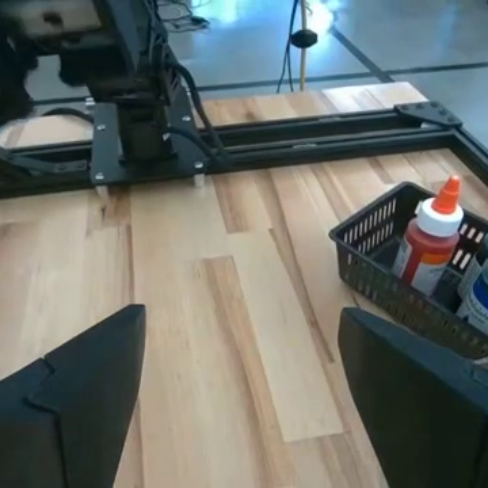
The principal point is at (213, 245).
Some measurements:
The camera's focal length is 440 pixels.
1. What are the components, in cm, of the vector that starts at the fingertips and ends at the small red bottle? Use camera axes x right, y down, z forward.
14.2, -2.4, 19.2
